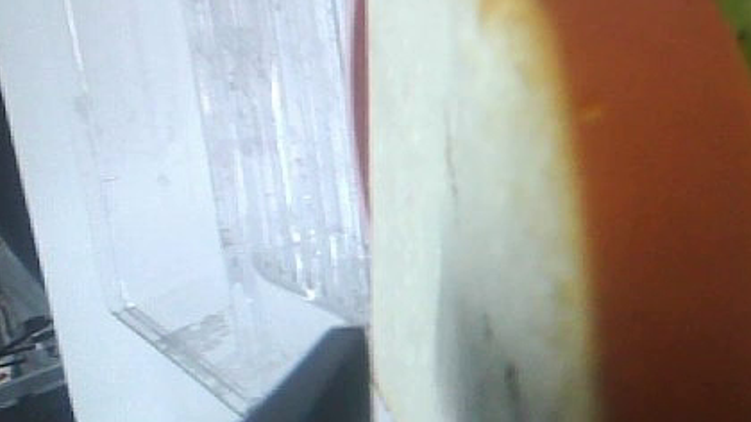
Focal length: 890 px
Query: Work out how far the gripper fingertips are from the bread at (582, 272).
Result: 5.3 centimetres
